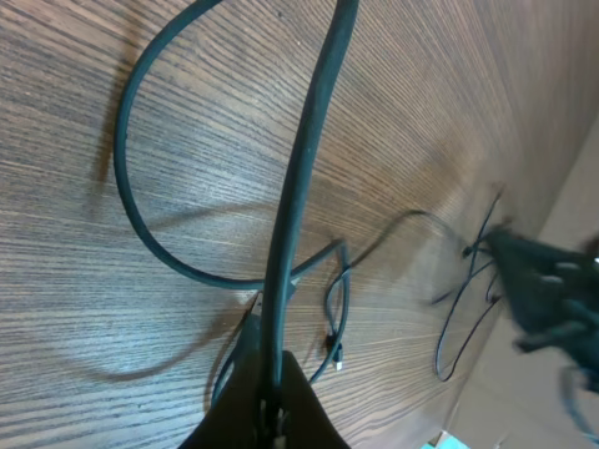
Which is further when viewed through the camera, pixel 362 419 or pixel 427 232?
pixel 362 419

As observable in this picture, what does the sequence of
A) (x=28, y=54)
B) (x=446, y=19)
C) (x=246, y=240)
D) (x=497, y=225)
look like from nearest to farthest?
(x=28, y=54)
(x=246, y=240)
(x=446, y=19)
(x=497, y=225)

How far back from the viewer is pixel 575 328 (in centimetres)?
31.5

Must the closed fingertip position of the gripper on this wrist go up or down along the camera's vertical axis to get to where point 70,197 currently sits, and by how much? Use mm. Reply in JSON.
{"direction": "up", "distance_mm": 43}

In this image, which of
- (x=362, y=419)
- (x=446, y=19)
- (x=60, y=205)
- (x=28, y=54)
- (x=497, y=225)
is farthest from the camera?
(x=497, y=225)

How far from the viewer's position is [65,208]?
0.418 feet

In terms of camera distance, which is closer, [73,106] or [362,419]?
[73,106]

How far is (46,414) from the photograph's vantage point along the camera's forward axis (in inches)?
5.88

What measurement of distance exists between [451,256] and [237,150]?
364 millimetres

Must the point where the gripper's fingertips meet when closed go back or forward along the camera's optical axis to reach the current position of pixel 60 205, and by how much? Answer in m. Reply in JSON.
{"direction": "forward", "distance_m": 0.031}

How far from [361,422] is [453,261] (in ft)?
0.699

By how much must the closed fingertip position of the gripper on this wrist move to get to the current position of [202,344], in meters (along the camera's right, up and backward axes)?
(-0.042, -0.028, -0.109)

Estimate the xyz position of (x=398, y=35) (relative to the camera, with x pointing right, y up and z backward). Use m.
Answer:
(0.056, 0.108, -0.234)

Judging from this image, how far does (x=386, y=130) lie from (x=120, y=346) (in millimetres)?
196

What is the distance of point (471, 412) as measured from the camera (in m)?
0.926

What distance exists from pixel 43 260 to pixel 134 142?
1.95 inches

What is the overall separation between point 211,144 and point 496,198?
46.1cm

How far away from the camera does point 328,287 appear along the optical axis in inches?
11.10

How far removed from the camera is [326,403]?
1.173ft

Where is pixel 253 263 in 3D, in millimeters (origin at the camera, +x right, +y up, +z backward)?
(-24, -21, -211)

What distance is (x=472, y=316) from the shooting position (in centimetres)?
69.1

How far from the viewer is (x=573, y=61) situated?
1.831 feet

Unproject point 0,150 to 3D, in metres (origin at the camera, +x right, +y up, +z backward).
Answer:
(-0.084, 0.021, -0.108)

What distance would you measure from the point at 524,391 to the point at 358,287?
77.3 centimetres

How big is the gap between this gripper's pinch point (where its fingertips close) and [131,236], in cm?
8.5

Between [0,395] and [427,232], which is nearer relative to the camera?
[0,395]

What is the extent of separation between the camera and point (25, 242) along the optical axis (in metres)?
0.122
